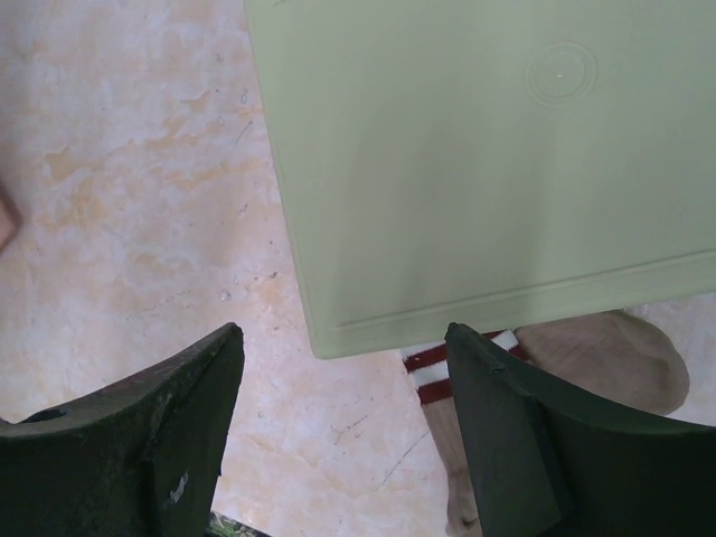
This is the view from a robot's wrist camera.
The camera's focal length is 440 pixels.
> Could you check if the spot at pixel column 113, row 28 is closer to the camera than 70 cm?
[A] Yes
[B] No
A
> I'm trying to tell which is farther from the camera, the spot at pixel column 582, row 77 or the spot at pixel column 367, row 497.
[A] the spot at pixel column 367, row 497
[B] the spot at pixel column 582, row 77
A
> Which one is closer up, the spot at pixel column 679, row 84 or the spot at pixel column 321, row 53?
[A] the spot at pixel column 679, row 84
[B] the spot at pixel column 321, row 53
A
